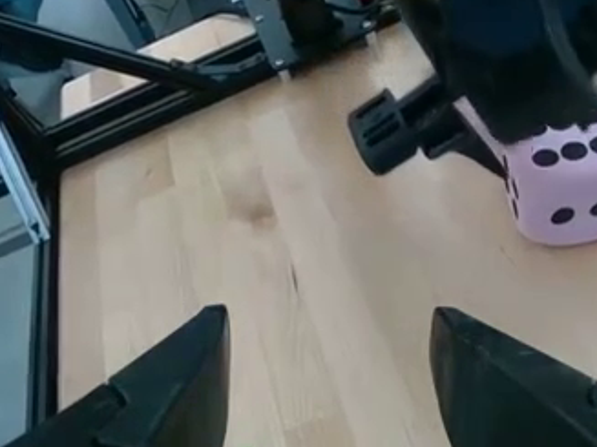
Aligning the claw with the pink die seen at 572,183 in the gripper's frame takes 18 cm to the right and 5 cm down.
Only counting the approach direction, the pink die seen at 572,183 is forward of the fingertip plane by 29 cm.
